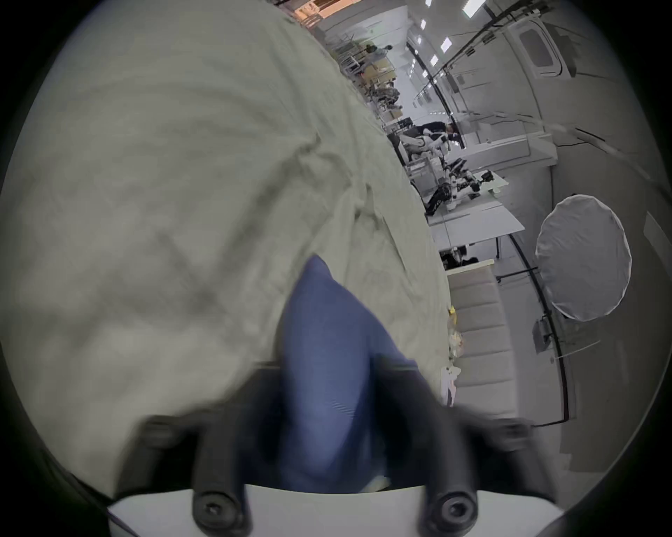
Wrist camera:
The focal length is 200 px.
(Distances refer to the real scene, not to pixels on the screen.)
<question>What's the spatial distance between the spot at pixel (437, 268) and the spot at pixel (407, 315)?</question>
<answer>69.6 cm</answer>
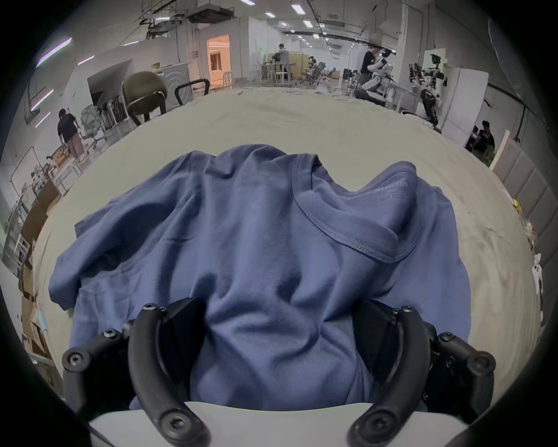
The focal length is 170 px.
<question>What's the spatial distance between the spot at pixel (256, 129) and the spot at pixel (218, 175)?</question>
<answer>15.3 cm</answer>
